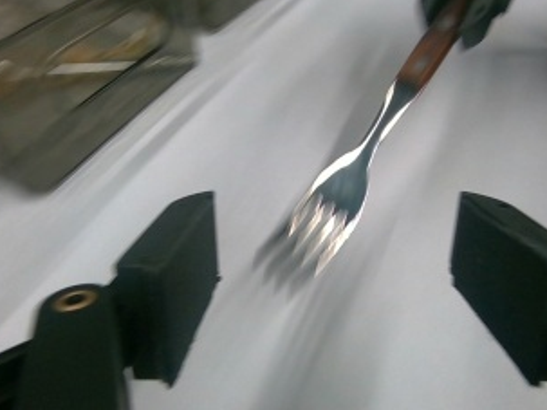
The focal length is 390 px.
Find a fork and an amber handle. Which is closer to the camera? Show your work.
Fork: at (324, 217), depth ≈ 20.2 cm
Amber handle: at (441, 35), depth ≈ 18.1 cm
Comparison: 18.1 < 20.2
Closer to the camera: amber handle
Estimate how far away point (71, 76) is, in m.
0.187
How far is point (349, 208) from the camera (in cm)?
19.8
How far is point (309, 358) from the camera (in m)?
0.161
